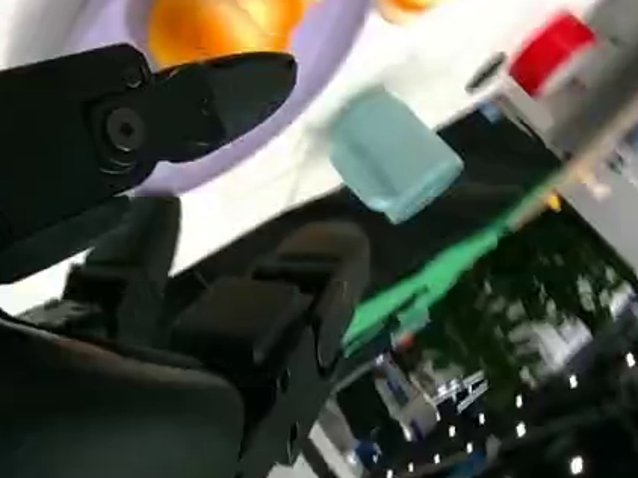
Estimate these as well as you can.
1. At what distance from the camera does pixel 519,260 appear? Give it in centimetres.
~431 cm
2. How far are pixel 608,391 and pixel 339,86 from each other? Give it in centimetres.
~500 cm
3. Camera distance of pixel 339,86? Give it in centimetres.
~47 cm
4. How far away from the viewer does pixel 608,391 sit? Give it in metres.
~4.77 m
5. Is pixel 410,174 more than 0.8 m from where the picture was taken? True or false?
false
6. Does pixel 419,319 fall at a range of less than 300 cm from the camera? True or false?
true
